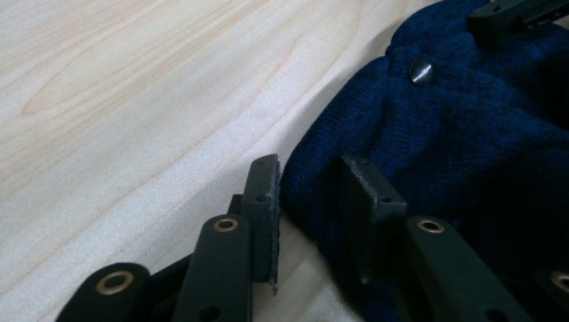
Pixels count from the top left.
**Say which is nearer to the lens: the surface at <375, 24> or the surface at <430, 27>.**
The surface at <430, 27>.

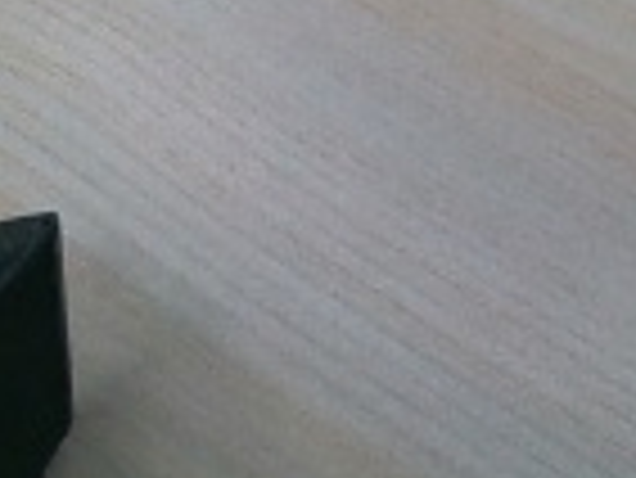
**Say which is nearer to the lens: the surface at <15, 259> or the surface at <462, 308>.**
The surface at <15, 259>.

